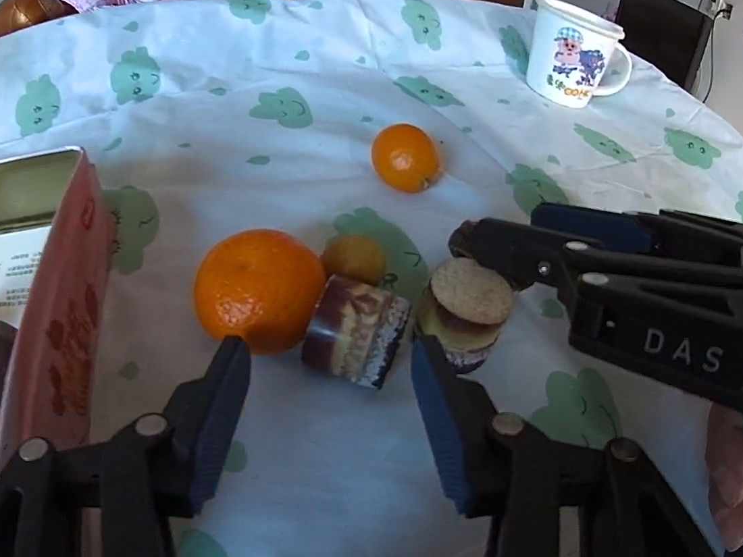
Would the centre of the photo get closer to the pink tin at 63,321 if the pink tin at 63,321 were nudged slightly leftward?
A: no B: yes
A
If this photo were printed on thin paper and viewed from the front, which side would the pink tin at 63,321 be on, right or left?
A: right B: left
B
